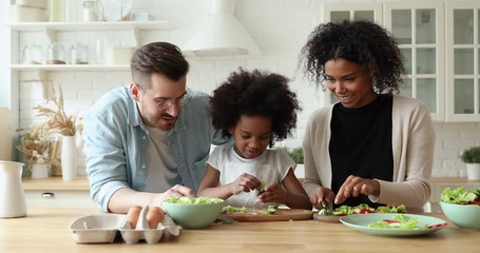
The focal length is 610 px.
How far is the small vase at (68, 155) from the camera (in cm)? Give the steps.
Edge pixels: (68, 135), (68, 181)
True size: about 32.4 cm
Apparent size = 181 - 135 = 46 px
Distance from the camera = focal length * true size / apparent size = 610 * 32.4 / 46 = 429.7 cm
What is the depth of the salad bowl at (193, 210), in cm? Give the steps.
Edge pixels: (161, 205), (223, 207)
True size: about 17.3 cm
Apparent size = sqrt((223 - 161)^2 + (207 - 205)^2) = 62 px
Distance from the camera = focal length * true size / apparent size = 610 * 17.3 / 62 = 170.2 cm
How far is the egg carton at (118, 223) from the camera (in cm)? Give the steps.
Edge pixels: (69, 226), (180, 226)
True size: about 27.7 cm
Apparent size = 180 - 69 = 111 px
Distance from the camera = focal length * true size / apparent size = 610 * 27.7 / 111 = 152.2 cm
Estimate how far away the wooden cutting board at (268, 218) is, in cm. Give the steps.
Edge pixels: (224, 215), (313, 212)
True size: about 27.8 cm
Apparent size = sqrt((313 - 224)^2 + (215 - 212)^2) = 89 px
Distance from the camera = focal length * true size / apparent size = 610 * 27.8 / 89 = 190.5 cm
